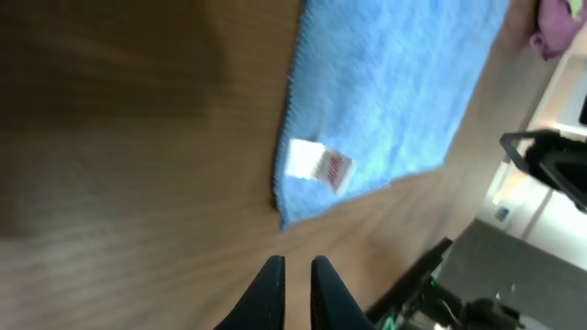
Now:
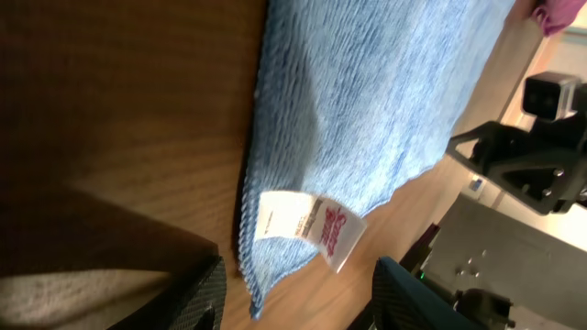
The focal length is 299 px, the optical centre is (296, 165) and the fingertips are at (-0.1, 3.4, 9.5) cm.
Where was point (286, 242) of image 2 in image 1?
[304, 187]
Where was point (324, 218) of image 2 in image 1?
[329, 162]
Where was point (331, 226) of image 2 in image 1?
[333, 167]
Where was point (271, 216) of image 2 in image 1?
[294, 157]
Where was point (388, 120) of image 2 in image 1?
[380, 112]
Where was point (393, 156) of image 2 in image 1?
[388, 145]
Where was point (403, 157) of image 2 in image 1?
[398, 149]
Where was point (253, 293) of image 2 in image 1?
[282, 215]
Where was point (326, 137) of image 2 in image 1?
[332, 113]
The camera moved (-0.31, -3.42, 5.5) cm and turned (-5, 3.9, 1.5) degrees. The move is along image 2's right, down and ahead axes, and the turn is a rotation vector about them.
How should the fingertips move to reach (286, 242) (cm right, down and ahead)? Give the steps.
In image 1: (304, 187)
Lens distortion: small
Corrected for the turn = (304, 187) rotated by (5, -3.9, -1.5) degrees = (284, 161)
Parallax in y = 161 − 242 = -81 px
Pixels from centre = 161 − 165 = -4 px
Depth = (focal length × move down − pixels from centre × move ahead) ÷ parallax = (299 × (-3.42) − (-4) × 5.5) ÷ (-81) = (-1022.58 − (-22)) ÷ (-81) = -1000.58 ÷ (-81) = 12.4 cm
Right of the camera = (x − centre x) × depth ÷ focal length = (286 − 296) × 12.4 ÷ 299 = -0.4 cm
Down from the camera = (y − centre y) × depth ÷ focal length = (242 − 165) × 12.4 ÷ 299 = 3.2 cm
Offset = (right, down, depth) − fingertips = (-0.4, 3.2, 12.4) − (-0.1, 3.4, 9.5) = (-0.3, -0.2, 2.9) cm
Would closing now pinch that exact spot? no
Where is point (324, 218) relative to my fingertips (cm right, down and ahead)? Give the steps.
In image 1: (329, 162)
Lens distortion: small
Corrected for the turn = (329, 162) rotated by (5, -3.9, -1.5) degrees = (308, 135)
Parallax in y = 135 − 218 = -83 px
Pixels from centre = 135 − 165 = -30 px
Depth = (focal length × move down − pixels from centre × move ahead) ÷ parallax = (299 × (-3.42) − (-30) × 5.5) ÷ (-83) = (-1022.58 − (-165)) ÷ (-83) = -857.58 ÷ (-83) = 10.3 cm
Right of the camera = (x − centre x) × depth ÷ focal length = (324 − 296) × 10.3 ÷ 299 = 1.0 cm
Down from the camera = (y − centre y) × depth ÷ focal length = (218 − 165) × 10.3 ÷ 299 = 1.8 cm
Offset = (right, down, depth) − fingertips = (1.0, 1.8, 10.3) − (-0.1, 3.4, 9.5) = (1.1, -1.6, 0.8) cm
Would closing now pinch that exact spot? maybe
